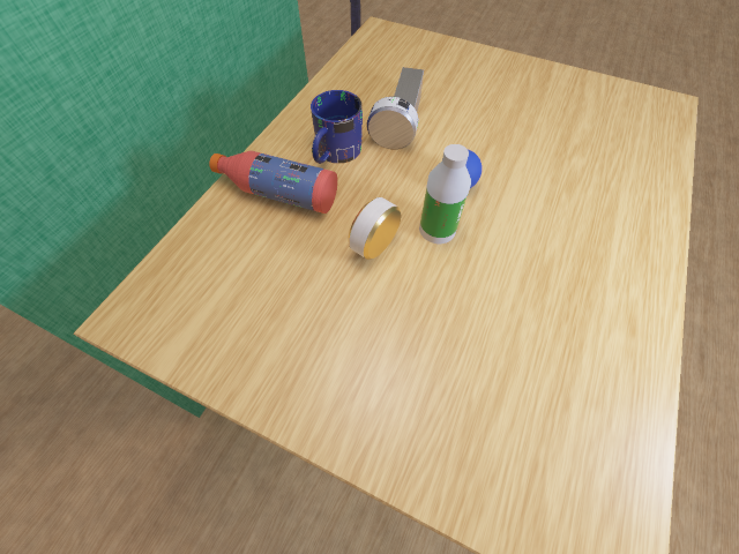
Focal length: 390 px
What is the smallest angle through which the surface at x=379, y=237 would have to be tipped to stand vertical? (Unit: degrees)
Roughly 1 deg.
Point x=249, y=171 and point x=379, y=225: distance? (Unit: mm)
Roughly 227 mm.
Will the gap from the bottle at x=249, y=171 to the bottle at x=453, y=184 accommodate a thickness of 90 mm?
Yes.
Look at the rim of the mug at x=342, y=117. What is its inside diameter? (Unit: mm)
Roughly 75 mm.
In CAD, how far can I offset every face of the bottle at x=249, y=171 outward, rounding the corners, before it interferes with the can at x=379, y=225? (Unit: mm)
Roughly 74 mm.
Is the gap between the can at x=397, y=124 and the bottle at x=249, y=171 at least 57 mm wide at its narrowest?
Yes.
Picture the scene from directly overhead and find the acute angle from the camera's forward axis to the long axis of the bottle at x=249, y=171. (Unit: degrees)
Roughly 71 deg.
